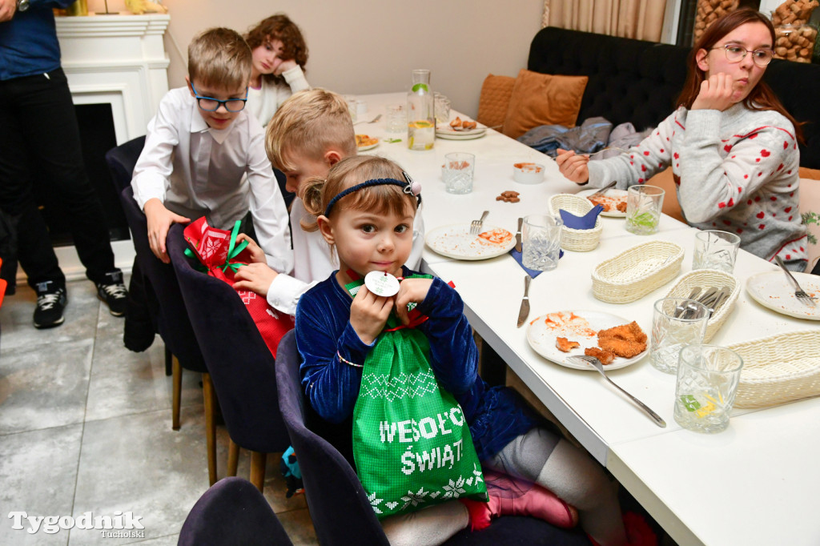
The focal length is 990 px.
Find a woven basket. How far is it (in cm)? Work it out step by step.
Position in the image: (637, 271)
Opposite edges: (592, 292), (682, 250)
Size in the image = sqrt((682 - 592)^2 + (292 - 250)^2) = 99 px
Actual size: about 19.4 cm
Depth = focal length * actual size / size in the image = 990 * 19.4 / 99 = 194.0 cm
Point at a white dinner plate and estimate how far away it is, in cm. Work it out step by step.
Position in the image: (574, 332)
Opposite edges: (526, 331), (648, 342)
Size in the image = sqrt((648 - 526)^2 + (342 - 331)^2) = 122 px
Actual size: about 21.7 cm
Depth = focal length * actual size / size in the image = 990 * 21.7 / 122 = 176.1 cm
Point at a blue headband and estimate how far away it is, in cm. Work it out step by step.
Position in the image: (381, 182)
Opposite edges: (327, 203), (420, 183)
Size in the image = sqrt((420 - 327)^2 + (203 - 183)^2) = 95 px
Actual size: about 15.5 cm
Depth = focal length * actual size / size in the image = 990 * 15.5 / 95 = 161.5 cm
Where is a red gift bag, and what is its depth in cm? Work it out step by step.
Position in the image: (227, 267)
Opposite edges: (195, 221), (280, 338)
Size in the image = sqrt((280 - 195)^2 + (338 - 221)^2) = 145 px
Actual size: about 28.7 cm
Depth = focal length * actual size / size in the image = 990 * 28.7 / 145 = 196.0 cm
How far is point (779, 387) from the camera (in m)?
1.517
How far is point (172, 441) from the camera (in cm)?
264.7
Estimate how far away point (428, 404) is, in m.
1.584
